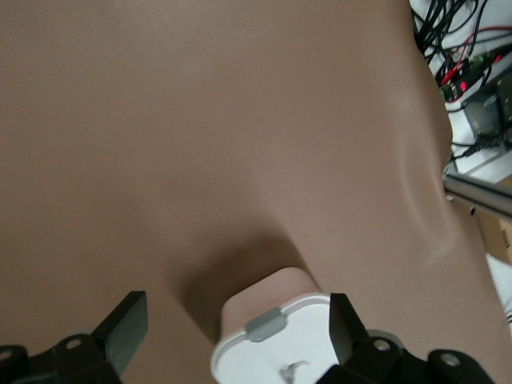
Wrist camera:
Q: Hey, is the white lid within 20cm of your fingertips right now?
A: no
